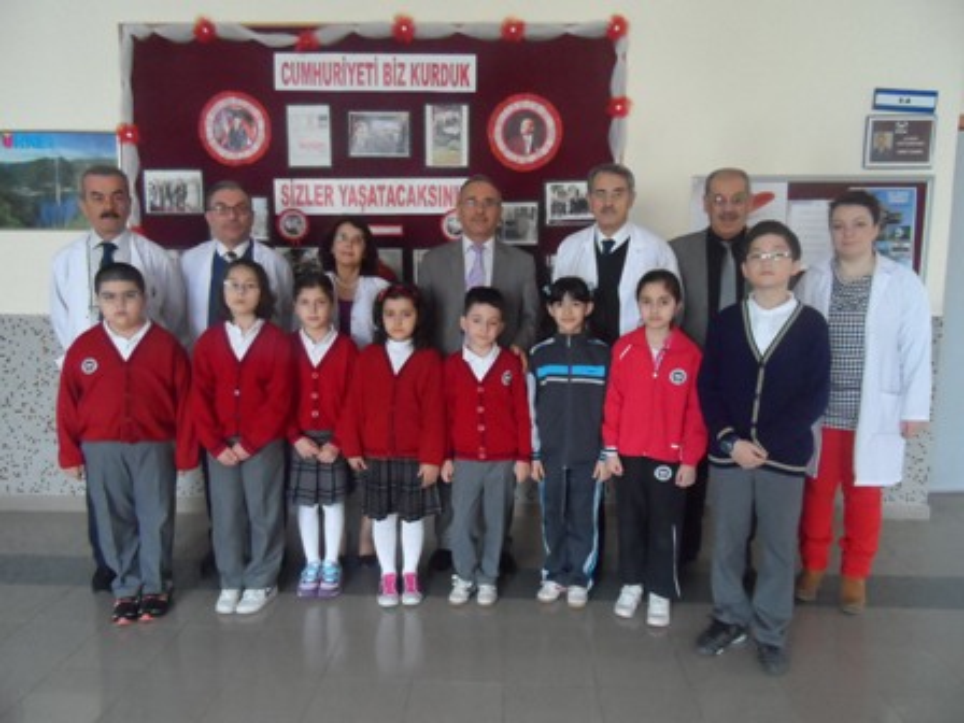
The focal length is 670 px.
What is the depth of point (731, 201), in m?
2.58
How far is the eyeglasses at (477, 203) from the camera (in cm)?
267.3
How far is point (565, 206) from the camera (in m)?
3.44
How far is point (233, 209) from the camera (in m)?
2.68
